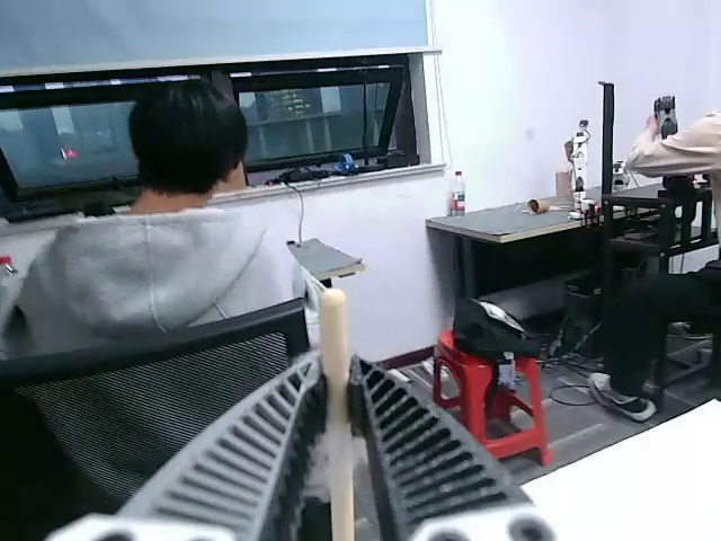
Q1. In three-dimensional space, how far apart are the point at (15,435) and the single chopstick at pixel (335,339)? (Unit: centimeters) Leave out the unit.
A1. 66.8

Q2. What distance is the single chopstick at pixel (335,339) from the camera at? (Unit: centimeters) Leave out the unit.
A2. 12.6

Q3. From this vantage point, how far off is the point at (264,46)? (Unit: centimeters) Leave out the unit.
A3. 210.0

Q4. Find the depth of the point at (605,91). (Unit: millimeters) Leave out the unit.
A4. 1873

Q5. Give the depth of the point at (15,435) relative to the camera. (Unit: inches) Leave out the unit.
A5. 24.3

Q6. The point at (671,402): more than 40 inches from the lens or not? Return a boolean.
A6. true

